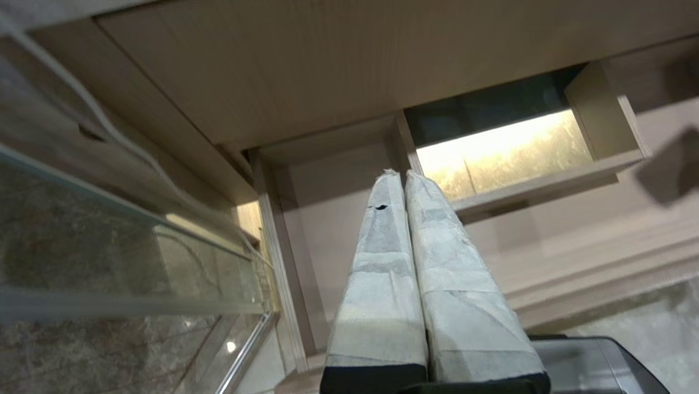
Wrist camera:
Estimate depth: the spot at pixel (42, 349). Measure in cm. Approximately 99.7 cm.
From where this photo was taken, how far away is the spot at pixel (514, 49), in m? Approximately 0.578 m.
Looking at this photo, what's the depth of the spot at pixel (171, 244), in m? Approximately 0.598 m.
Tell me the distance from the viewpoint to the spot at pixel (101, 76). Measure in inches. Approximately 15.9 in.
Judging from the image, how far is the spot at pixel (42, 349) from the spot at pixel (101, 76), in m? Approximately 0.909 m.
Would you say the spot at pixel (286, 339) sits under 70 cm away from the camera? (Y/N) N.
